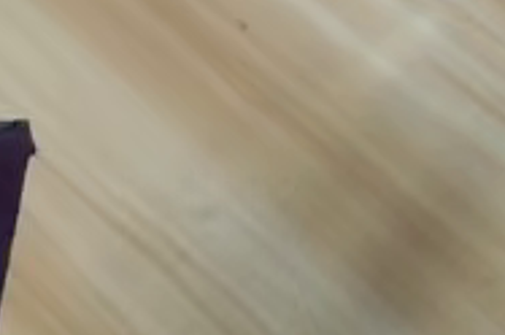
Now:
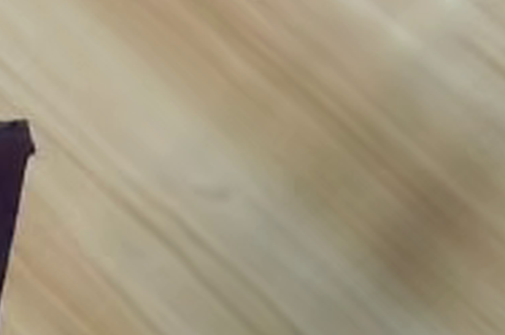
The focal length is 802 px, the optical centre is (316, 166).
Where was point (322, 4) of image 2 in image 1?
[304, 32]
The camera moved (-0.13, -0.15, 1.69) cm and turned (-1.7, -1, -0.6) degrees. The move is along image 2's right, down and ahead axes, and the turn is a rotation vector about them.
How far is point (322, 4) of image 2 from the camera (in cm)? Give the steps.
In image 1: (304, 32)
Lens distortion: small
With the camera's turn undone = (304, 32) rotated by (1.7, 1, 0.6) degrees = (320, 7)
Parallax in y = 7 - 4 = 3 px, too small to triangulate
Estimated depth ≈ 35.1 cm
